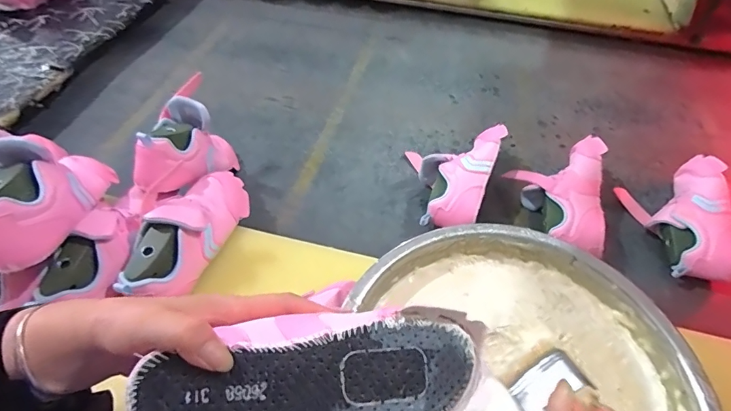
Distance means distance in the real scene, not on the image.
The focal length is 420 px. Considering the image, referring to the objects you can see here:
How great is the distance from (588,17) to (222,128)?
2.956ft

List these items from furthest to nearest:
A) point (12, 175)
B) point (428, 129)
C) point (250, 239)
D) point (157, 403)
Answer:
point (428, 129)
point (250, 239)
point (12, 175)
point (157, 403)

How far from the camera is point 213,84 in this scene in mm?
856

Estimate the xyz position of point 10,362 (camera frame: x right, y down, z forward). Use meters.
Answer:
(-0.242, 0.107, 0.285)

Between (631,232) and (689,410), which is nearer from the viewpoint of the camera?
(689,410)

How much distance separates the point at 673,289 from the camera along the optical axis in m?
0.602

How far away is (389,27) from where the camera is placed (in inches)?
40.41

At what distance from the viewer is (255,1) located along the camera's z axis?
1.075 meters

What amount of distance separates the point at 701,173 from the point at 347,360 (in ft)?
2.319

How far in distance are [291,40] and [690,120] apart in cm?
87.3

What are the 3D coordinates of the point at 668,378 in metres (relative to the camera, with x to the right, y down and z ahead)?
(0.294, 0.168, 0.405)

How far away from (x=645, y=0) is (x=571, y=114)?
47.3 centimetres

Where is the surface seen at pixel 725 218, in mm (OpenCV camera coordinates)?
(521, 19, 605)

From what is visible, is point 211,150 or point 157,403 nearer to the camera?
point 157,403

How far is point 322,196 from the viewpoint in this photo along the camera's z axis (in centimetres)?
68.2

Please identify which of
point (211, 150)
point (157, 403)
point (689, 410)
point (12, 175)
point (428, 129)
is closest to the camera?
point (157, 403)

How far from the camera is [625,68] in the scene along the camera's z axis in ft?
3.132

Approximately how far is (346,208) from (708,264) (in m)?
0.520

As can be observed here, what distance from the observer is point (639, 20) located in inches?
40.03

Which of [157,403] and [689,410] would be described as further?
[689,410]

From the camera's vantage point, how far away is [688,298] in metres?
0.595

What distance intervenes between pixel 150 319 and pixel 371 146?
22.23 inches

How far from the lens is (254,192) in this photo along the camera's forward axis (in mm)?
691
